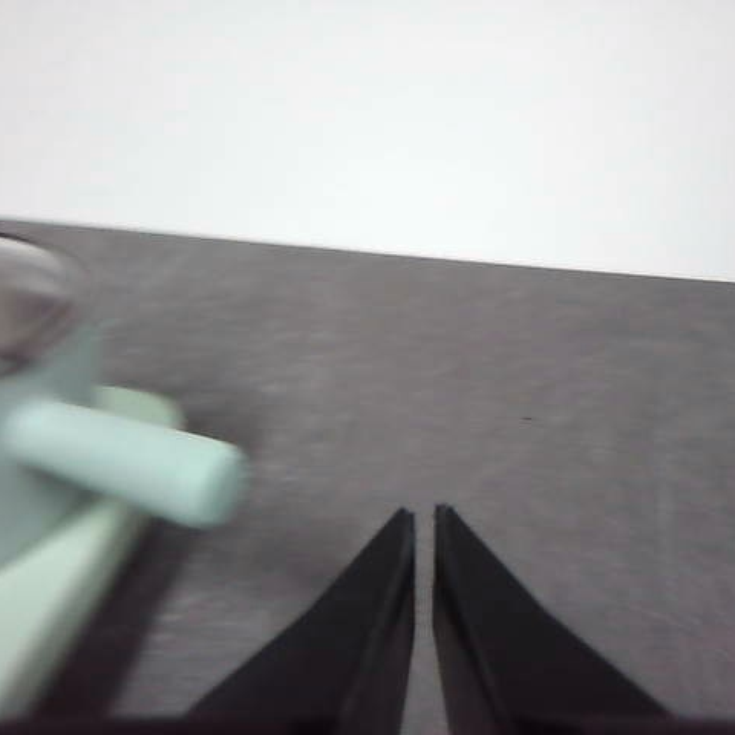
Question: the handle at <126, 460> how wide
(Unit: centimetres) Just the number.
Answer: 2.9

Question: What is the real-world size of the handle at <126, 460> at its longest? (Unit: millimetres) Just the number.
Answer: 88

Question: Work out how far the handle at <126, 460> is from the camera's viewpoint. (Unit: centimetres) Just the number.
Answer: 24.0

